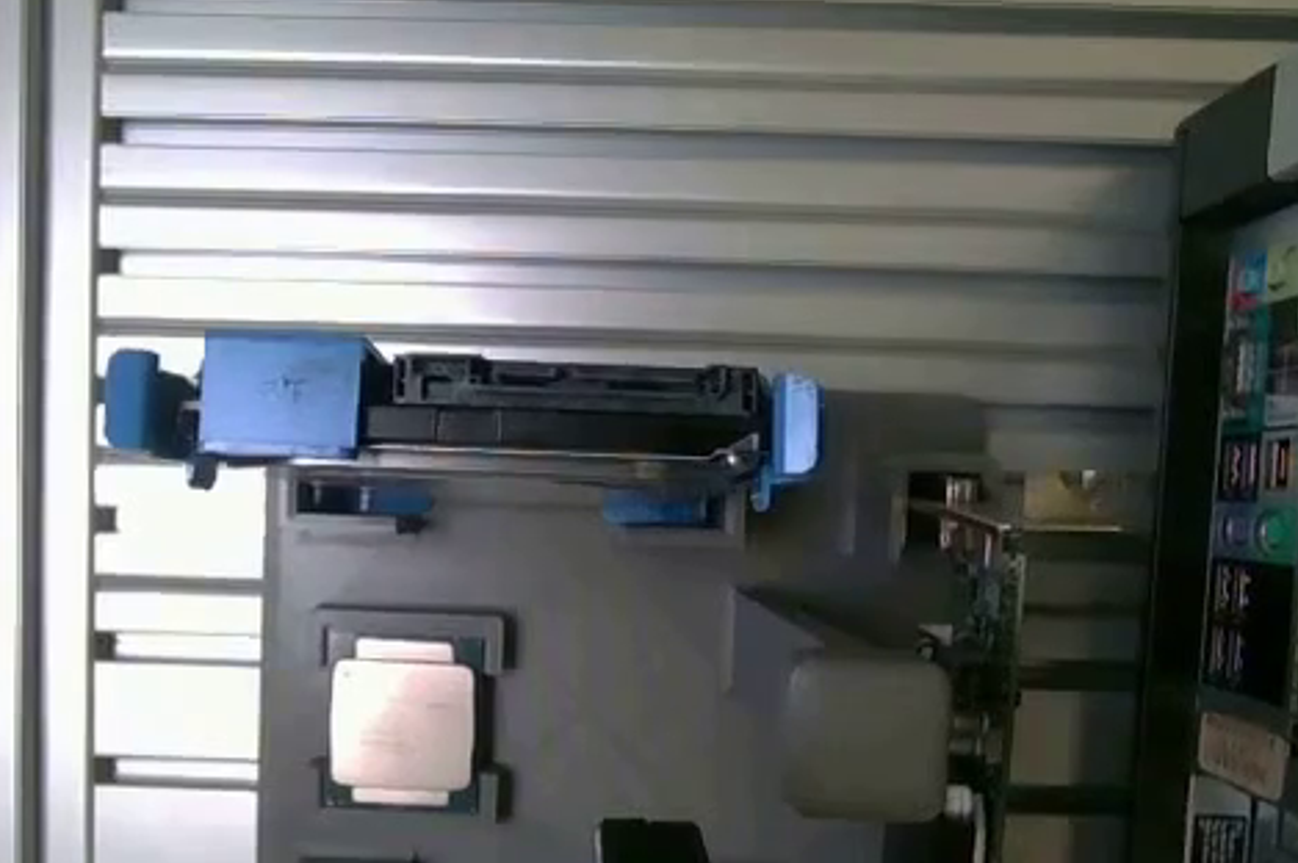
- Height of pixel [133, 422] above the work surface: 16.7 centimeters.
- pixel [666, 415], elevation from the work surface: 15.6 centimeters.
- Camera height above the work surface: 33.8 centimeters.
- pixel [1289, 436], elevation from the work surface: 5.1 centimeters.
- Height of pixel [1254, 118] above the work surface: 5.2 centimeters.
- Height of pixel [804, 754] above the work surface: 14.4 centimeters.
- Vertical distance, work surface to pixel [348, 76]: 0.0 centimeters.
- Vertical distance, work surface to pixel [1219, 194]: 3.9 centimeters.
